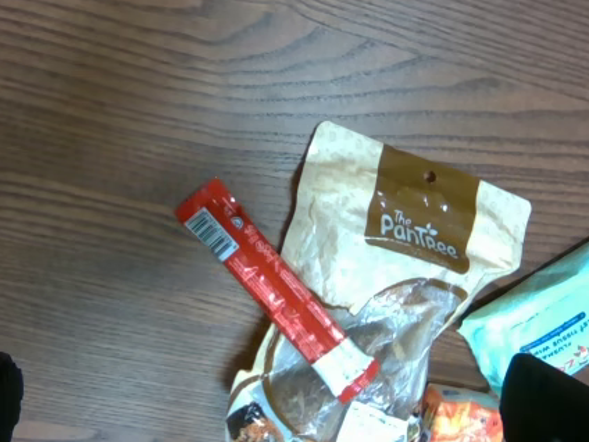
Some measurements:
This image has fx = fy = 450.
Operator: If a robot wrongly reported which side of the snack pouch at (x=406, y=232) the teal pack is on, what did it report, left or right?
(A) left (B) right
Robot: (A) left
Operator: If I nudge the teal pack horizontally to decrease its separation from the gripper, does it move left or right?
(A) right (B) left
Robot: (B) left
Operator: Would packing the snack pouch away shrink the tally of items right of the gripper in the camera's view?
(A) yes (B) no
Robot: (A) yes
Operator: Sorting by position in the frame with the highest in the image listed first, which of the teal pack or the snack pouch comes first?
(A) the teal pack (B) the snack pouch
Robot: (B) the snack pouch
